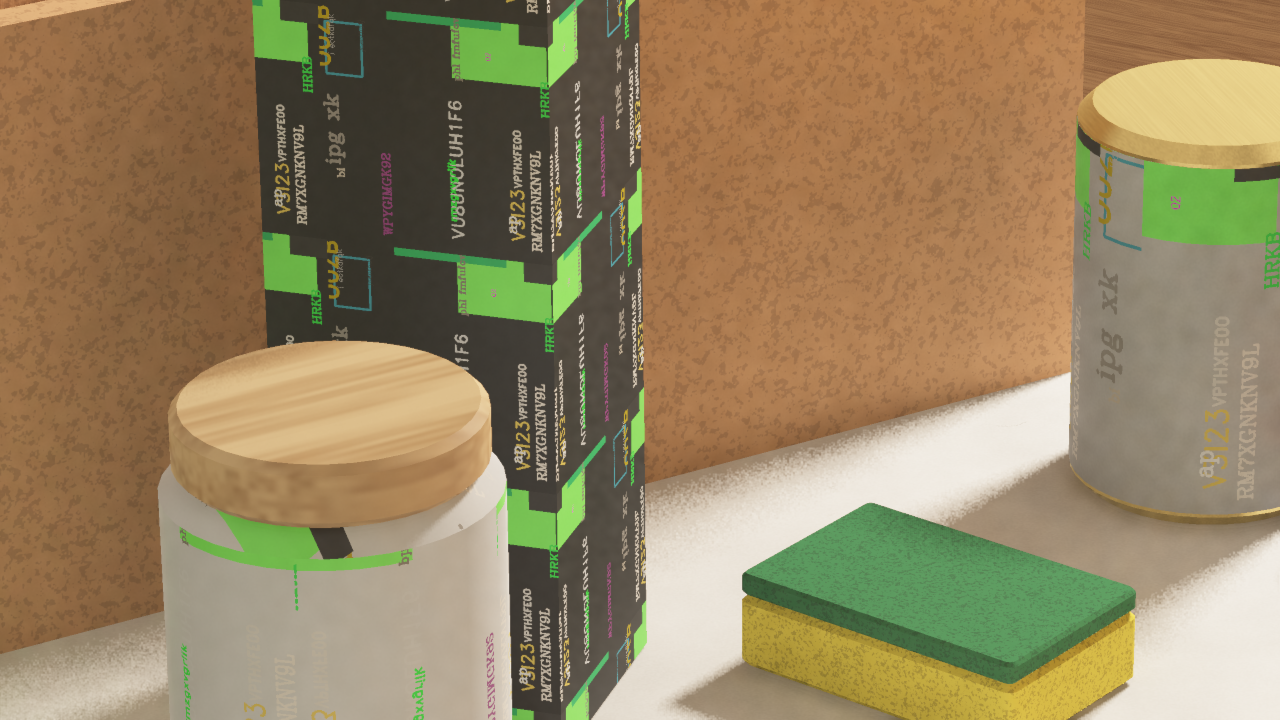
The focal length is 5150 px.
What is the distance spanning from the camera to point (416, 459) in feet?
3.619

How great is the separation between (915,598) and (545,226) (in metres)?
0.151

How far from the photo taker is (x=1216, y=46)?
398.0 cm

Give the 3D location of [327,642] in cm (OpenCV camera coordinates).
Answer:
(-6.7, 6.1, 110.9)

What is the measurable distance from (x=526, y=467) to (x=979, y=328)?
257 millimetres

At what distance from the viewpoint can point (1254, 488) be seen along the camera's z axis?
54.61 inches

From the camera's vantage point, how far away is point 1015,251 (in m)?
1.464

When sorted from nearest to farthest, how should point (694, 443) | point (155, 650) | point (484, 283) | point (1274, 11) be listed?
point (484, 283) → point (155, 650) → point (694, 443) → point (1274, 11)

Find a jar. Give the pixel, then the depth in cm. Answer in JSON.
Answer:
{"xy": [335, 540], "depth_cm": 110.3}

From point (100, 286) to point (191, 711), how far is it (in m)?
0.204

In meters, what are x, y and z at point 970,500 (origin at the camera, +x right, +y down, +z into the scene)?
(0.091, 0.038, 1.410)

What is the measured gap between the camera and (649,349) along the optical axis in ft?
4.618

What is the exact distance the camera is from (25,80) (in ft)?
4.192

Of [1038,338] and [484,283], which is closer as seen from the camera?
[484,283]

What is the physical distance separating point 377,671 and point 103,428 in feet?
0.758

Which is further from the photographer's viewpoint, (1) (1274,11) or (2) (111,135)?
(1) (1274,11)

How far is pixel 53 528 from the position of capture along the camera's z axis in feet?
4.353

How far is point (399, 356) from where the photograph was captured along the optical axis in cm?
115.0
